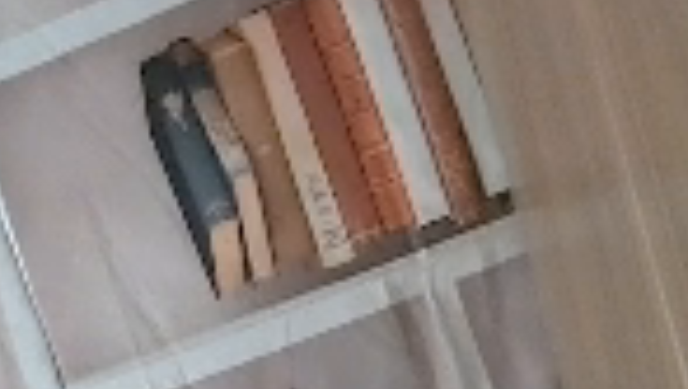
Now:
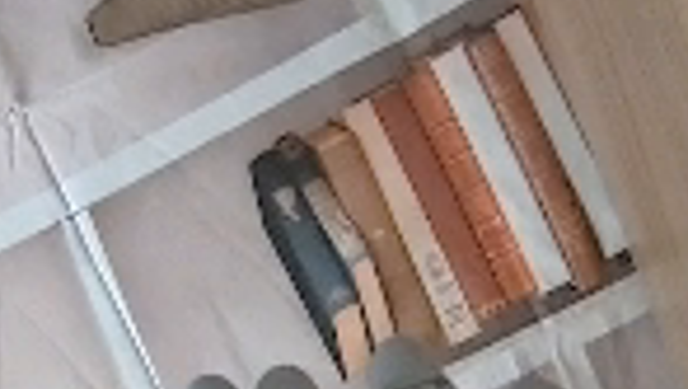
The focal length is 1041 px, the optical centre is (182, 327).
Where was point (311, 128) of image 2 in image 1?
[206, 35]
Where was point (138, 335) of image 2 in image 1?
[10, 229]
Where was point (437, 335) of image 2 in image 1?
[312, 256]
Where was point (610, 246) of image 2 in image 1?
[492, 184]
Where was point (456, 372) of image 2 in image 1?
[325, 296]
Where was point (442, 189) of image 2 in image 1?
[331, 110]
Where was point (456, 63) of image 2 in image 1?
out of view
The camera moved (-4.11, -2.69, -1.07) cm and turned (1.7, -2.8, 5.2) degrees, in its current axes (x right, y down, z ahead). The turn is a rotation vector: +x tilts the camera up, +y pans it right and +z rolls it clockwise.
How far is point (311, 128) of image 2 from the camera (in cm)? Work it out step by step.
In image 1: (206, 35)
Lens distortion: small, but non-square pixels can throw off triangulation
Estimated depth ~ 54.3 cm
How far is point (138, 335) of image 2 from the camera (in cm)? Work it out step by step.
In image 1: (10, 229)
Lens distortion: small, but non-square pixels can throw off triangulation
Estimated depth ~ 54.6 cm
